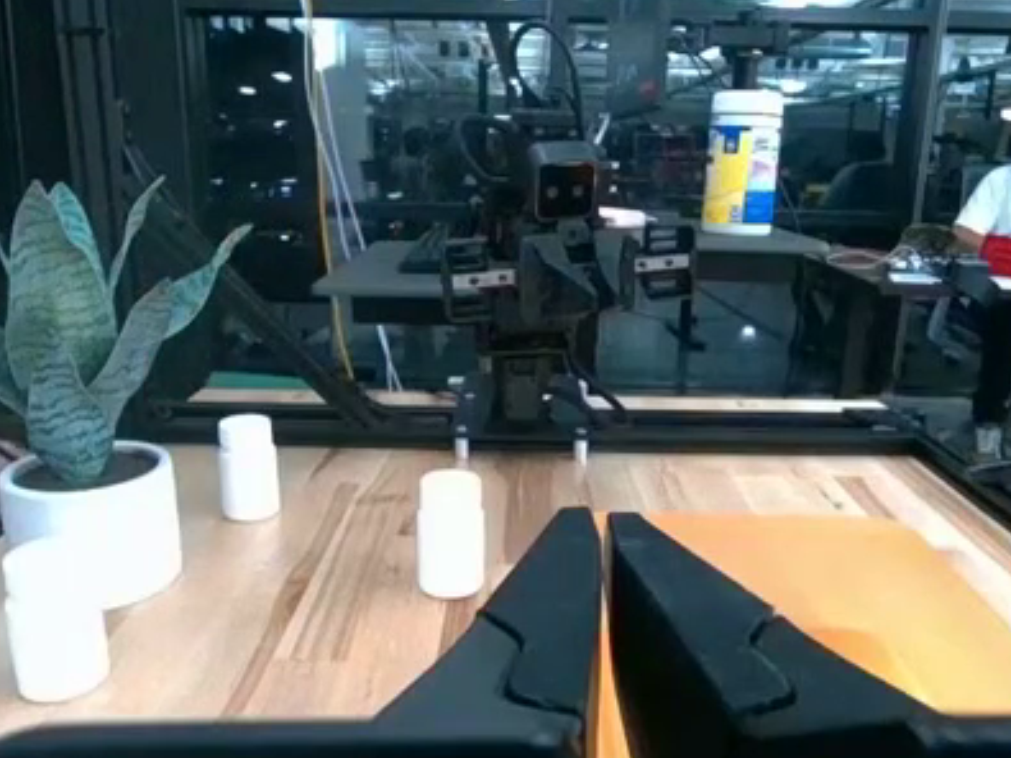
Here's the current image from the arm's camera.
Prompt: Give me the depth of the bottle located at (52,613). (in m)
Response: Roughly 0.392 metres.

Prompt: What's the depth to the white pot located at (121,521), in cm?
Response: Roughly 47.9 centimetres.

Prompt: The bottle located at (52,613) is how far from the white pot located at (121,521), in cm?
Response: Roughly 9.3 centimetres.

